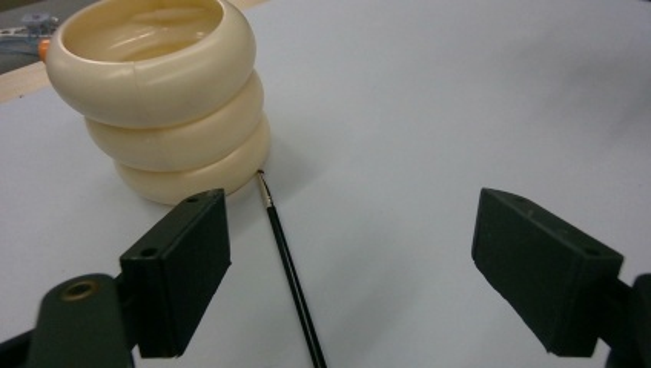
**Question:** What is the true 3D distance from the brush located at <287, 259> to the point at <441, 59>?
(A) 10.0 inches
(B) 32.6 inches
(C) 18.0 inches
**Answer:** (A)

**Question:** The point at <128, 233> — depth?
(A) 3.7 inches
(B) 0.8 inches
(C) 7.9 inches
(D) 1.7 inches
**Answer:** (C)

**Question:** Checking: how far is the brush located at <287, 259> from my camera right now?
(A) 7.5 inches
(B) 14.9 inches
**Answer:** (A)

**Question:** Measure the straight-line distance from the point at <128, 233> to the point at <508, 19>.
(A) 17.0 inches
(B) 29.1 inches
(C) 9.9 inches
**Answer:** (A)

**Question:** closest to cam between the point at <389, 42> and the point at <183, 183>?
(A) the point at <183, 183>
(B) the point at <389, 42>
**Answer:** (A)

**Question:** whether the point at <154, 62> is farther from the viewer than the point at <508, 19>
(A) No
(B) Yes
**Answer:** (A)

**Question:** Need depth of the point at <441, 59> from the camera.
(A) 12.8 inches
(B) 3.5 inches
(C) 24.4 inches
(D) 6.7 inches
**Answer:** (A)

**Question:** Distance of the point at <258, 178> from the lens?
(A) 40.3 inches
(B) 9.0 inches
(C) 19.0 inches
**Answer:** (B)

